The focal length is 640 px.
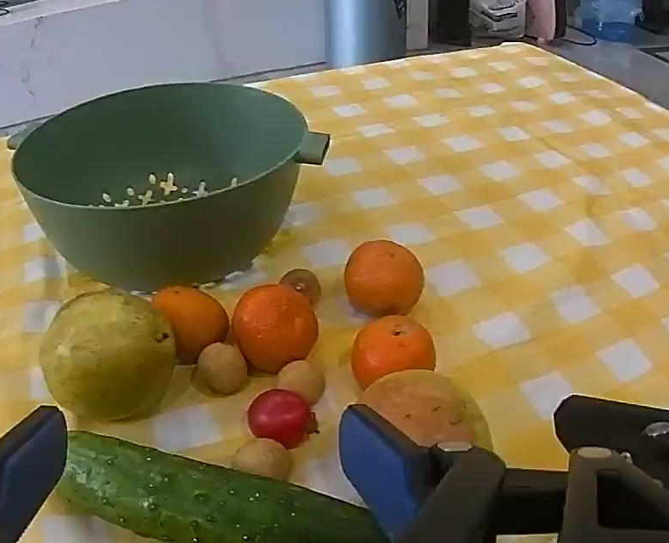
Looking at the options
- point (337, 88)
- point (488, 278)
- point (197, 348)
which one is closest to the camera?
point (197, 348)

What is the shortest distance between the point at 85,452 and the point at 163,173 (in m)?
0.286

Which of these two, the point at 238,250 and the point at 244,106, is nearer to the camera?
the point at 238,250

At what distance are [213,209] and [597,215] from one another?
309 millimetres

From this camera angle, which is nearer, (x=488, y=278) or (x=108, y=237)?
(x=108, y=237)

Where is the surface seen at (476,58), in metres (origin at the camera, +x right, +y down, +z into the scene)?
(0.192, -0.270, 0.786)

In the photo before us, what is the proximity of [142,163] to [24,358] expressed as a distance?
0.197m

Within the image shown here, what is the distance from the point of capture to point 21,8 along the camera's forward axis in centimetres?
160.6

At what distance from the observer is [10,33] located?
149.6cm

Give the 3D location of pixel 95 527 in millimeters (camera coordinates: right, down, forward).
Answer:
(-102, 115, 255)

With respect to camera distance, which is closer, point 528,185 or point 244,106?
point 244,106

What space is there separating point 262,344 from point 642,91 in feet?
6.654

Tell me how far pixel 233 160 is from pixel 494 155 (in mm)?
236

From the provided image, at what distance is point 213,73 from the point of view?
184.4 cm

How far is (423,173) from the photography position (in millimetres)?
529

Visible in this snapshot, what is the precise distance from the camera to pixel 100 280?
0.383 meters

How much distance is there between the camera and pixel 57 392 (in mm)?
287

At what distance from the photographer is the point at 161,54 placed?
1738 millimetres

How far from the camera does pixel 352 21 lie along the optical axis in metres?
1.735

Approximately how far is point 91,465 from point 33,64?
1649 mm

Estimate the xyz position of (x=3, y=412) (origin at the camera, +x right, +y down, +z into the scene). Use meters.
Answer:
(-0.174, 0.077, 0.305)

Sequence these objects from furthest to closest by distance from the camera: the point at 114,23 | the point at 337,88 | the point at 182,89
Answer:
the point at 114,23, the point at 337,88, the point at 182,89

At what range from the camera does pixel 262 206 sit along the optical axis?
0.368 meters
